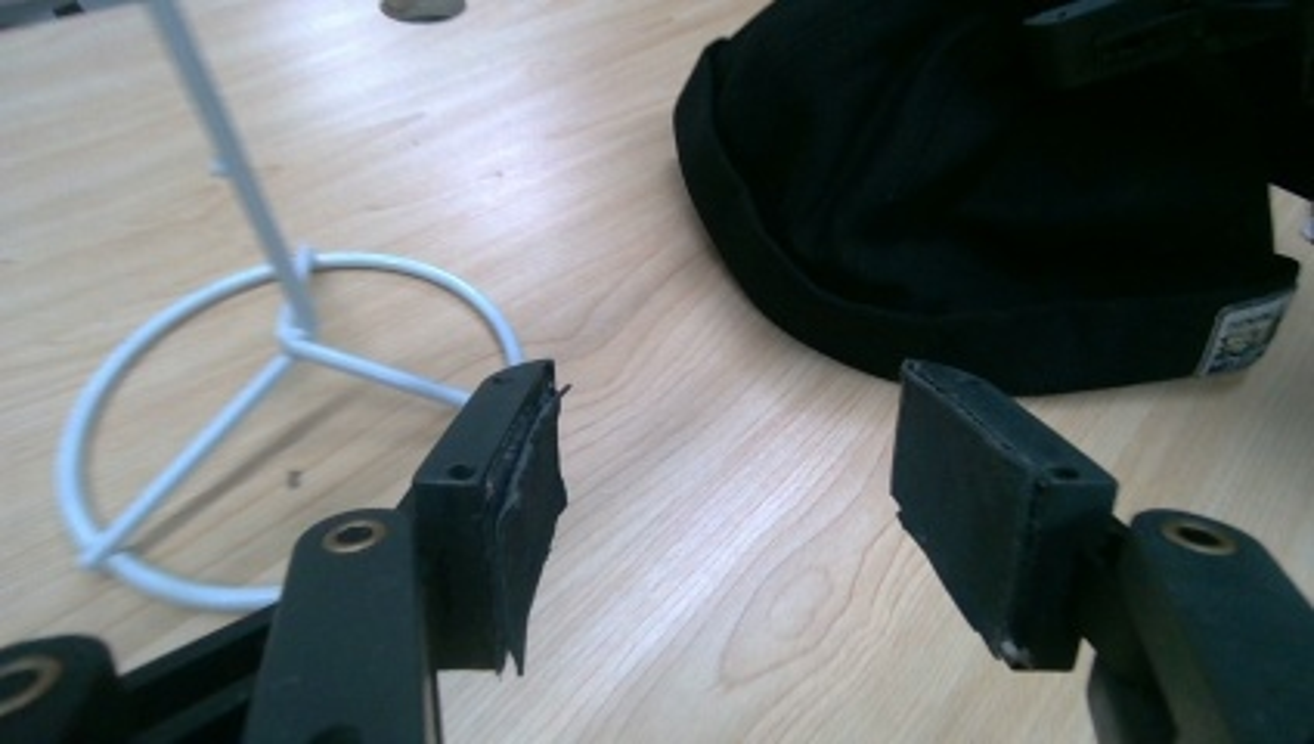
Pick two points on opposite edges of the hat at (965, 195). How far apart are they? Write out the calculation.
Physical size ≈ 20.4 cm
Endpoints: (686, 183), (1268, 209)
Size in pixels = √((1268 - 686)² + (209 - 183)²) = 583 px
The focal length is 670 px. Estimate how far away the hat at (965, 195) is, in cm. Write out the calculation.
Depth = focal length × physical size / size in pixels = 670 × 20.4 / 583 = 23.4 cm
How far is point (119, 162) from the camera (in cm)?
28.2
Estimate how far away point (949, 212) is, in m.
0.23
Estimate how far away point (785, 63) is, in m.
0.23
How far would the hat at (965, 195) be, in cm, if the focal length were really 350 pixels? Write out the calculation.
Depth = focal length × physical size / size in pixels = 350 × 20.4 / 583 = 12.2 cm
